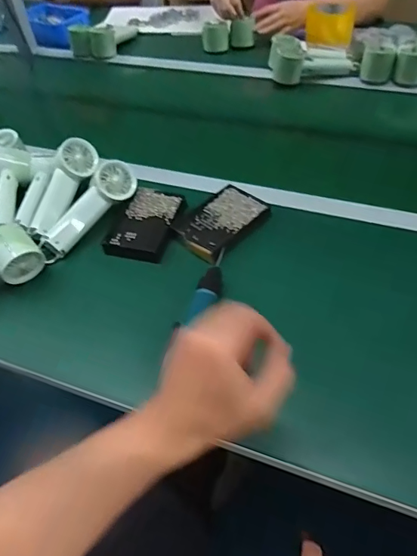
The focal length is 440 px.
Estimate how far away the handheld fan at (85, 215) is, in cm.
68.2
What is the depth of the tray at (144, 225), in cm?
69.2
